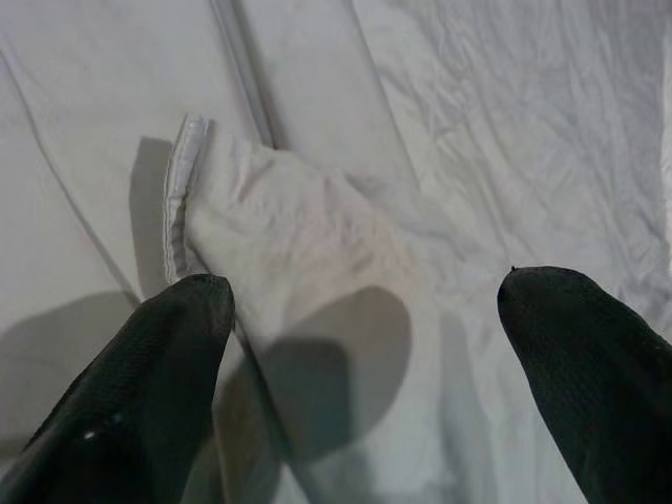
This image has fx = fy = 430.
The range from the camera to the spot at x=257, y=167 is 116 millimeters.
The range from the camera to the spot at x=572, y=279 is 86 millimeters.
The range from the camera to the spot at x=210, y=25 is 136 millimeters.
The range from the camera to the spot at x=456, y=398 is 130 millimeters.
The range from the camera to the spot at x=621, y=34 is 446 millimeters.
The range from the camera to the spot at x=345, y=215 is 132 millimeters.
